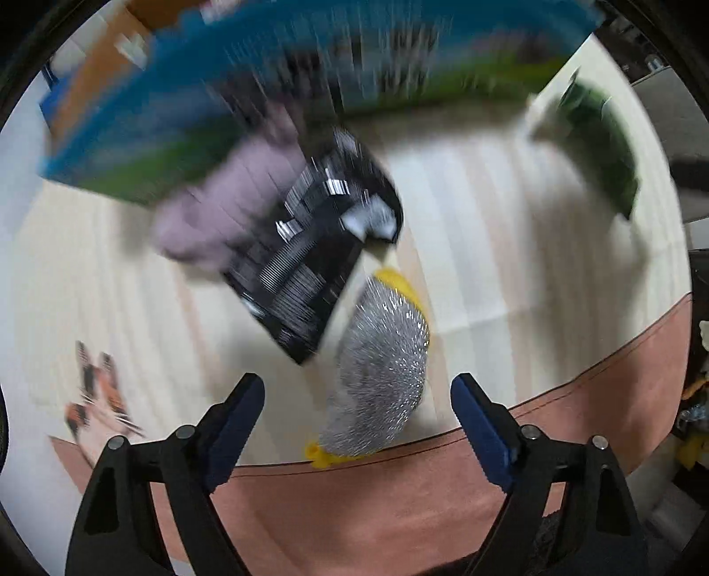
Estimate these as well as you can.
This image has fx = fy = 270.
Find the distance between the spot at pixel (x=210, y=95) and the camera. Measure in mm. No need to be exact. about 88 millimeters
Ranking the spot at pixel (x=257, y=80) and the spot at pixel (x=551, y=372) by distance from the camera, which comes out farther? the spot at pixel (x=551, y=372)
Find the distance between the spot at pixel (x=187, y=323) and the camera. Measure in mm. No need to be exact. about 146 millimeters
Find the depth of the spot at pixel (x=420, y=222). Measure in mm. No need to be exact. about 133 millimeters
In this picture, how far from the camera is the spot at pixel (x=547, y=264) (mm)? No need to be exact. about 129 millimeters
